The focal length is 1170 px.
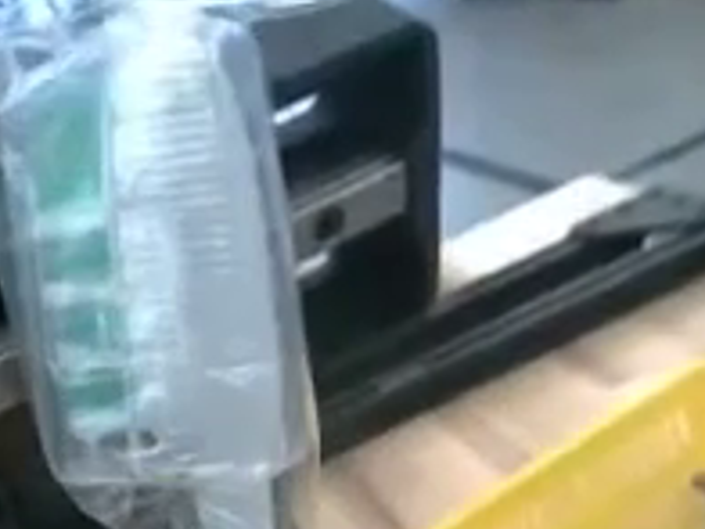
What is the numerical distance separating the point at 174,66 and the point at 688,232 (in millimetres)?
589

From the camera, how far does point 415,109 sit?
18.1 cm

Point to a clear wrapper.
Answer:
(131, 156)

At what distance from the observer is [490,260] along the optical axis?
727mm

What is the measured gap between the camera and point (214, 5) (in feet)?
0.338

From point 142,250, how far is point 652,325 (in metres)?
0.542

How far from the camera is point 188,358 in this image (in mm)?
99

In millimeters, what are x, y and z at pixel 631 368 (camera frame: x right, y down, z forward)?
(128, 51, 581)

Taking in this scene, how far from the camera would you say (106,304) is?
0.099m

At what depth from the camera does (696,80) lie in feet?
12.101

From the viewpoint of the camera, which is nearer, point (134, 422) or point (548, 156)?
point (134, 422)

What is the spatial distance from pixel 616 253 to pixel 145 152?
23.50 inches

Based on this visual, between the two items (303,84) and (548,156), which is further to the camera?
(548,156)

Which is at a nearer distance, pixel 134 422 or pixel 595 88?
pixel 134 422

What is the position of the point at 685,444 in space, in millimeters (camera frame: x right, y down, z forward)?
(123, 69, 463)

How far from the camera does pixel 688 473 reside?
18.14 inches

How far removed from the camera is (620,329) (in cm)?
62.1
